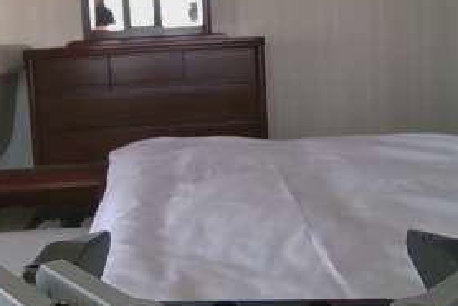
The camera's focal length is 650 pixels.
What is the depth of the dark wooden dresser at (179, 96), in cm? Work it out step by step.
Actual size: about 114.1 cm
Endpoints: (31, 105), (265, 92)
Size in pixels = sqrt((265 - 31)^2 + (105 - 92)^2) = 234 px
Distance from the camera = focal length * actual size / size in pixels = 650 * 114.1 / 234 = 316.9 cm
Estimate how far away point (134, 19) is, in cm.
358.3
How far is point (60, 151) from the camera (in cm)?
317.0
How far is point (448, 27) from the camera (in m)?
3.769
